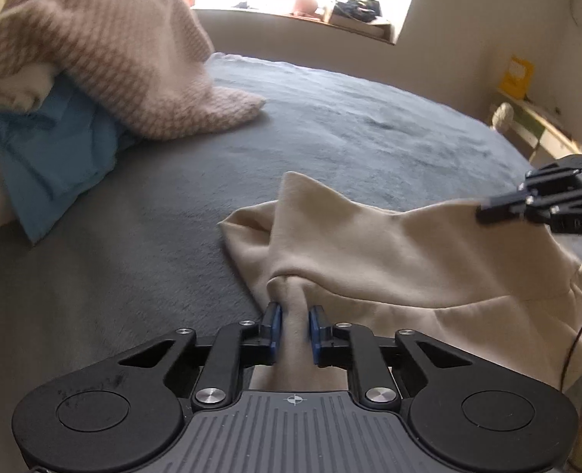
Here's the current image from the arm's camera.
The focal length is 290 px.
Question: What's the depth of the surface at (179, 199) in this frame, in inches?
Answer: roughly 10.1 in

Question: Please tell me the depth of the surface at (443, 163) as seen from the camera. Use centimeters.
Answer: roughly 45.7 cm

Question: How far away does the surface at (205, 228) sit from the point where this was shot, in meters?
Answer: roughly 0.237 m

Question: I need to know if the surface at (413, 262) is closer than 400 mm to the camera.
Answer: yes

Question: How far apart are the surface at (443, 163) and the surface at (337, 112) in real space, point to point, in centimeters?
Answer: roughly 21.7 cm

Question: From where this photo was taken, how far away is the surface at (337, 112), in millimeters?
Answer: roughly 500 mm

